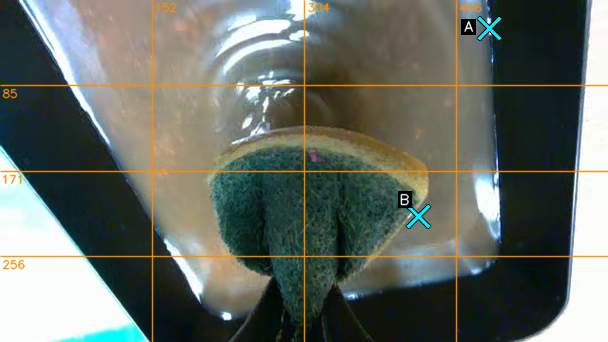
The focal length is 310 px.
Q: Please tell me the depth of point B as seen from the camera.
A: 15.8 cm.
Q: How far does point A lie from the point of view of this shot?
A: 11.9 cm.
